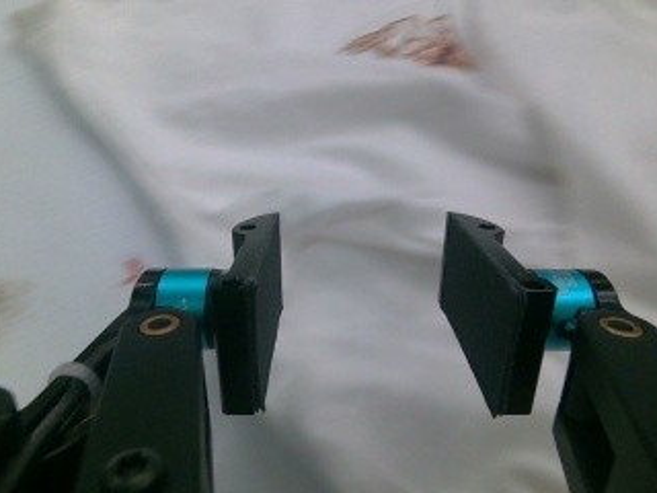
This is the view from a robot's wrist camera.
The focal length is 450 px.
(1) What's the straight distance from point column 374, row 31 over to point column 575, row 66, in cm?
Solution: Approx. 11.2 centimeters.
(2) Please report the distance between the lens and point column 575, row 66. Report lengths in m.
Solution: Approx. 0.241 meters.
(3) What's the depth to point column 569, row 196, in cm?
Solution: Approx. 18.4 centimeters.
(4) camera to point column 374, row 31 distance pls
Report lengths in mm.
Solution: Approx. 258 millimeters.
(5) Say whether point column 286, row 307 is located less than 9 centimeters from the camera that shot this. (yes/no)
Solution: No.
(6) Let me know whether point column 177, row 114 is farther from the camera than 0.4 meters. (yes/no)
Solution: No.
